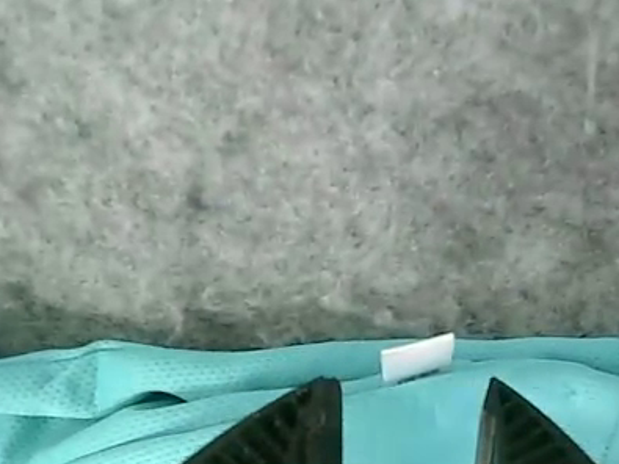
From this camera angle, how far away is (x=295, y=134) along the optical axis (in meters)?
0.138

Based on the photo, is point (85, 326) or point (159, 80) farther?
point (85, 326)

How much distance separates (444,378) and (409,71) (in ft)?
0.210

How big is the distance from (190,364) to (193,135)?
0.154 ft

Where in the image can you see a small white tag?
(416, 359)

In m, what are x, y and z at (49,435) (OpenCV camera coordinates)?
(-0.055, 0.043, 0.155)

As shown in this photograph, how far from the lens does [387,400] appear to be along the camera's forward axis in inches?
5.83

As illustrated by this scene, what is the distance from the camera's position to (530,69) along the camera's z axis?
129 millimetres

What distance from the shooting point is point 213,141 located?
141 millimetres

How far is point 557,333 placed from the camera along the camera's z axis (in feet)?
0.486

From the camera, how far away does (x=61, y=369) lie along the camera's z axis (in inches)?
5.98

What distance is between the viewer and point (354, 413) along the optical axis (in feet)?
0.487

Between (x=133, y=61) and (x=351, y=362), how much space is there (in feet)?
0.241

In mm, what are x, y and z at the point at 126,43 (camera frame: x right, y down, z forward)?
(-33, -34, 136)

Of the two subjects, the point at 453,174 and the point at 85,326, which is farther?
the point at 85,326

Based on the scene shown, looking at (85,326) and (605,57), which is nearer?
(605,57)

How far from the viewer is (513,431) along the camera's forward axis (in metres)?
0.112

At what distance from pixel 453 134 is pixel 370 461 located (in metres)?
0.072
